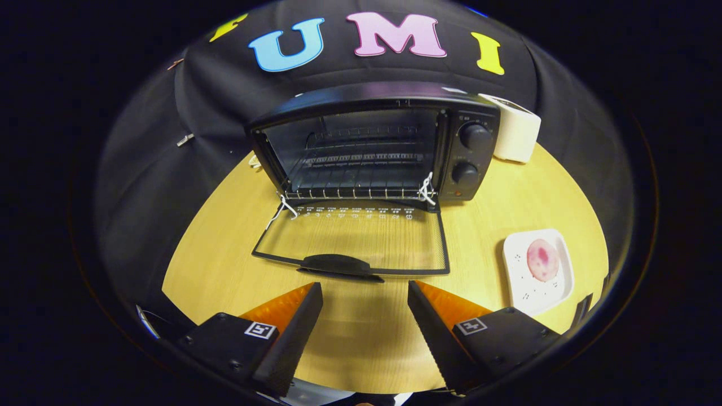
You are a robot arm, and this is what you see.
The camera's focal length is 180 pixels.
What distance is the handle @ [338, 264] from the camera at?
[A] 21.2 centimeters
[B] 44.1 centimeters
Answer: [A]
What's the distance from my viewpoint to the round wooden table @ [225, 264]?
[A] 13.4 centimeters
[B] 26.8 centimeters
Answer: [B]
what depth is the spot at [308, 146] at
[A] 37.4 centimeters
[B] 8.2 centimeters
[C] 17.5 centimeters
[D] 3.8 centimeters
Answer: [A]
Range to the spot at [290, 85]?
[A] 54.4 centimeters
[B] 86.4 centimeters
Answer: [A]
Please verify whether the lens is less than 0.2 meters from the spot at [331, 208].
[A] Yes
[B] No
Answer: [B]
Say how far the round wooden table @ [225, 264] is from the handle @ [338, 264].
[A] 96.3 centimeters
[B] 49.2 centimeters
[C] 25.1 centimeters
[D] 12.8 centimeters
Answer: [C]
